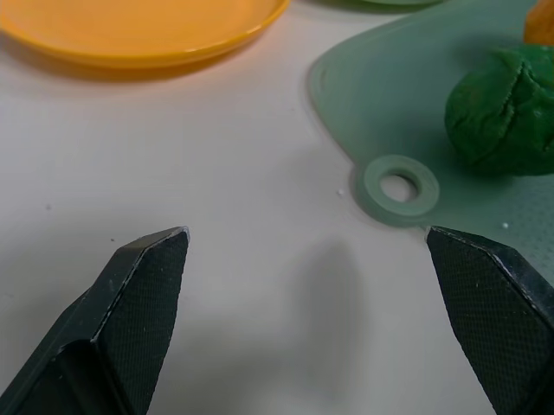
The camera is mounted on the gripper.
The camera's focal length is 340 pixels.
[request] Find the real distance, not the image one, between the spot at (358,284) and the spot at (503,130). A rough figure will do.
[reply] Approximately 3 in.
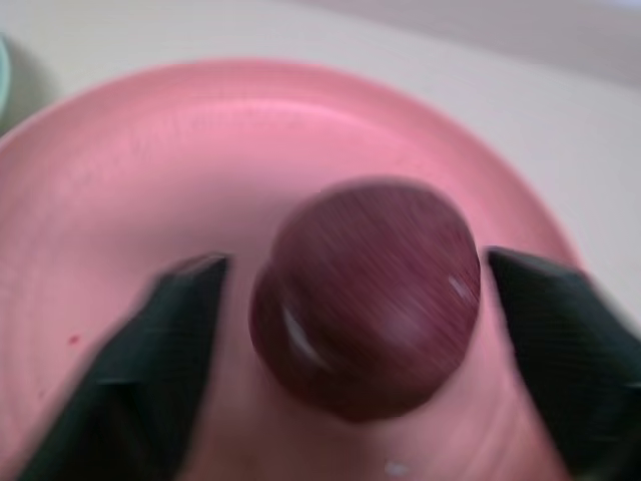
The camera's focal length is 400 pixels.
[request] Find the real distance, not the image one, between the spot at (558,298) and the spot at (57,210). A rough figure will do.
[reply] Approximately 6 in.
